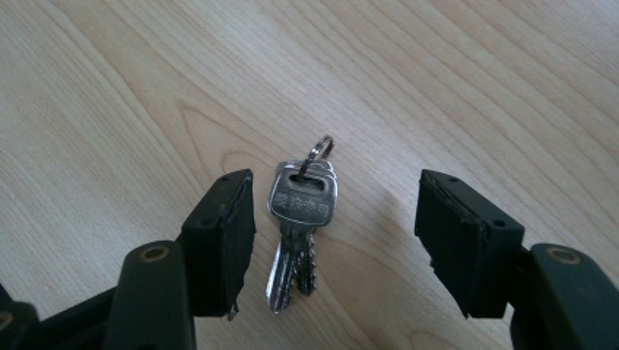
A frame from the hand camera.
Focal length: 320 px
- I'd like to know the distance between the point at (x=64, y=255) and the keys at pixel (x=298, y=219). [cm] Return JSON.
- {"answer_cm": 9.7}
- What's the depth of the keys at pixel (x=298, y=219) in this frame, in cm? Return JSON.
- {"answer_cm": 11.4}
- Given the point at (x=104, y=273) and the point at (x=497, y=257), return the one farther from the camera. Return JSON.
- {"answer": "point at (x=104, y=273)"}
